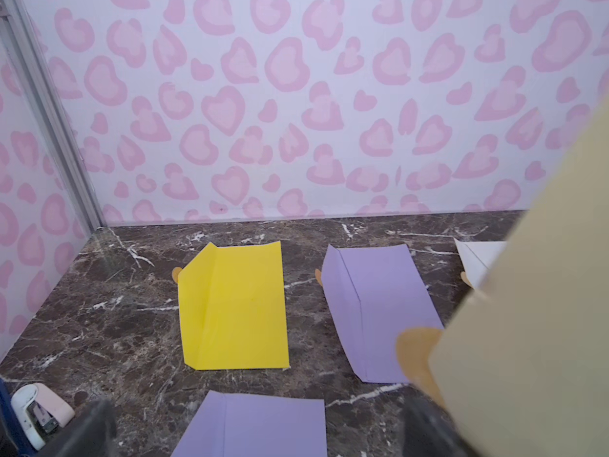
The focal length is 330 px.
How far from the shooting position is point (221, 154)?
1.870 feet

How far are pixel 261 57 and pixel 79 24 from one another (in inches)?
10.77

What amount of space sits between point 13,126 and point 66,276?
0.23 m

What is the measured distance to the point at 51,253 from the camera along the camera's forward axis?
512 millimetres

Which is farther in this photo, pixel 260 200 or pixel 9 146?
pixel 260 200

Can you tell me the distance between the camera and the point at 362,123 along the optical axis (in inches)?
22.24

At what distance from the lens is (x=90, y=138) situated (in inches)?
21.02

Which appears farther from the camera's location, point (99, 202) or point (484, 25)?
point (99, 202)

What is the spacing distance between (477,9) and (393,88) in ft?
0.44

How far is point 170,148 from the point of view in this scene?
0.56 metres

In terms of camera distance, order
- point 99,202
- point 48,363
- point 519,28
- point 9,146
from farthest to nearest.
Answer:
point 99,202 → point 519,28 → point 9,146 → point 48,363

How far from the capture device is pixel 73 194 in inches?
21.96

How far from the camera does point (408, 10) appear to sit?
1.600ft

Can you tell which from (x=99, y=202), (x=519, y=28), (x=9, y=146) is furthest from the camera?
(x=99, y=202)

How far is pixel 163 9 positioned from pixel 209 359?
1.502ft

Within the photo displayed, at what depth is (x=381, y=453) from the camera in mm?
324

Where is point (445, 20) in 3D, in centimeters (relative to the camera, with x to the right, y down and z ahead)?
(19.3, -27.3, 50.0)

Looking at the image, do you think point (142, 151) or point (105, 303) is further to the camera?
point (142, 151)

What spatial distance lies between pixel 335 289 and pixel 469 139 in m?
0.34

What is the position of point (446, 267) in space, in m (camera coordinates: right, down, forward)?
(0.204, 0.055, 0.525)

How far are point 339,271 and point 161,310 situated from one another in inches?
10.45

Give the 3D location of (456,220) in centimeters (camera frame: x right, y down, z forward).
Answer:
(25.8, -1.2, 62.3)

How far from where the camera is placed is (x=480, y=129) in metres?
0.59
